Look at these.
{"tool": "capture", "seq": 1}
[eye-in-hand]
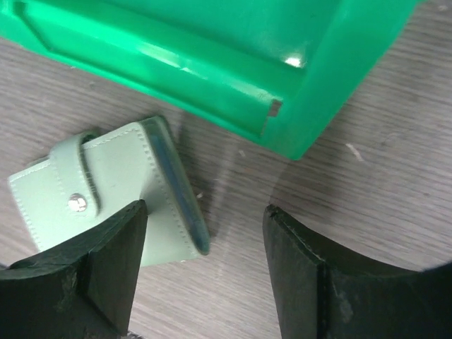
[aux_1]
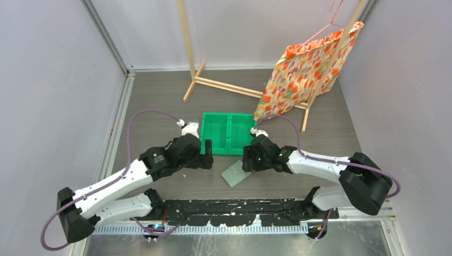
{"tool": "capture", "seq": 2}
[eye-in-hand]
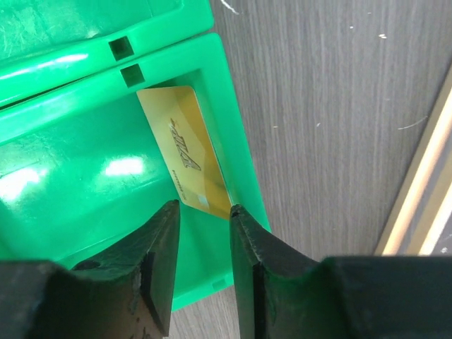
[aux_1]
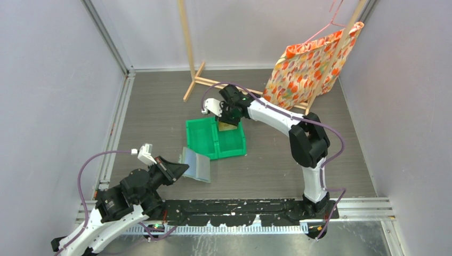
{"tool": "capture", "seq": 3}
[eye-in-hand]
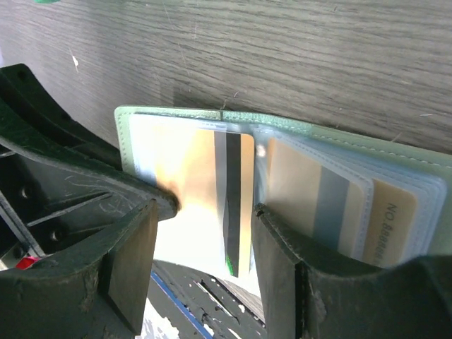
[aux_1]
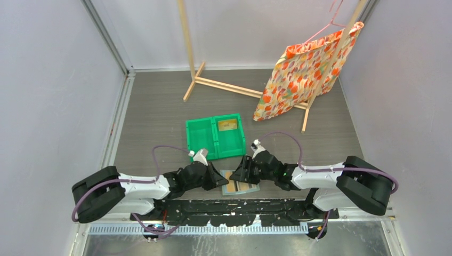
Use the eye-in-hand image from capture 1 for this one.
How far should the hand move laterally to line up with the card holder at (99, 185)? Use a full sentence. Relative to the jaws, the side-to-side position of the card holder at (99, 185) is 2.1 inches left.
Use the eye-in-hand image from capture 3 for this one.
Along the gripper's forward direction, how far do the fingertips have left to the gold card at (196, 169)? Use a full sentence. Counting only the direction the gripper points, the gold card at (196, 169) is ahead of the jaw tips by 0.8 inches.
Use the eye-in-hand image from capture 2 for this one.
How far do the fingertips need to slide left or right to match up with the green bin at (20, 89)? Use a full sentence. The horizontal offset in the image from the tool tip to the green bin at (20, 89) is 2.3 inches left.
